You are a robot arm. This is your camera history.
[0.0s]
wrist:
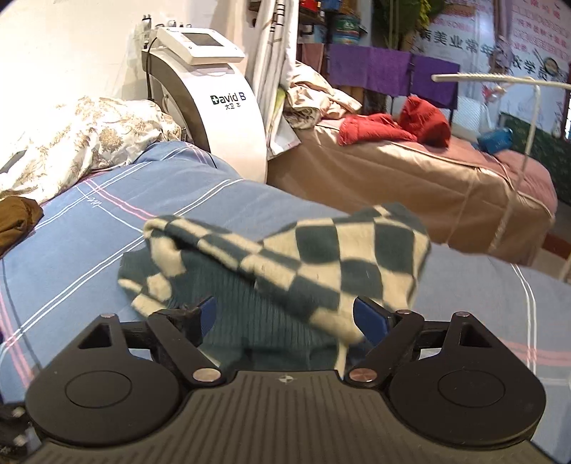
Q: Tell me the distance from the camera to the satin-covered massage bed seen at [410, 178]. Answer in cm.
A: Maybe 93.1 cm.
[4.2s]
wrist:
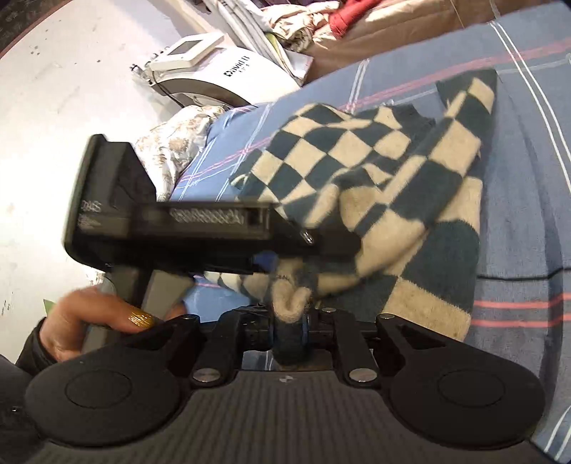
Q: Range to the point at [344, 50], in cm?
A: The camera is 99.3 cm from the point at [344, 50].
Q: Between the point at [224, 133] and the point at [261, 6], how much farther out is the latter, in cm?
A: Roughly 78.1 cm.
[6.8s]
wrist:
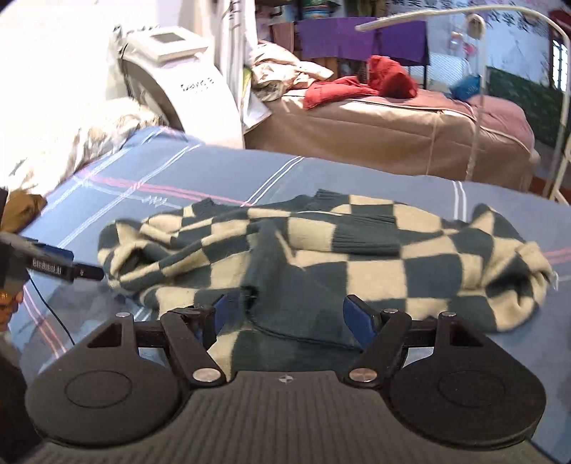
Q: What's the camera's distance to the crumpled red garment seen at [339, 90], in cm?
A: 101.0 cm, roughly.
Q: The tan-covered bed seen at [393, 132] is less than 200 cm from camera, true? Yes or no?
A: Yes
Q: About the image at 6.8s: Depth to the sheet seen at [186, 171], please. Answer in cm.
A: Its depth is about 52.7 cm.
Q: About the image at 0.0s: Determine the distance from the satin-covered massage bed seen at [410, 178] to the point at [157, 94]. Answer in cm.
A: They're about 101.4 cm apart.
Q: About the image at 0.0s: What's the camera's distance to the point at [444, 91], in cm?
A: The camera is 141.7 cm from the point at [444, 91].
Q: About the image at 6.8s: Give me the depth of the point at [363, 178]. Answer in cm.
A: Around 42.7 cm.
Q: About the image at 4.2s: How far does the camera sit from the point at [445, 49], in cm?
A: Somewhere near 31.9 cm.
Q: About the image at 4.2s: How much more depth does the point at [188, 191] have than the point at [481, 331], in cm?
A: The point at [188, 191] sits 63.4 cm further back.
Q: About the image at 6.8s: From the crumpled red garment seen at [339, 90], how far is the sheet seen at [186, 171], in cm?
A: Best guess: 80.4 cm.
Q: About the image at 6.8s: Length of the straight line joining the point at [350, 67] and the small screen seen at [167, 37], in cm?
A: ~147.0 cm
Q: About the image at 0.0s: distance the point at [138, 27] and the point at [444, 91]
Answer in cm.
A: About 183.1 cm.
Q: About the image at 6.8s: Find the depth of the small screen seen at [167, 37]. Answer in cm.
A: Roughly 82.3 cm.
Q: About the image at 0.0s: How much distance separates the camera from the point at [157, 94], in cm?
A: Looks like 81.6 cm.
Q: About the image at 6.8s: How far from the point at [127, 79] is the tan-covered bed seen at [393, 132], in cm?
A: I get 113.6 cm.
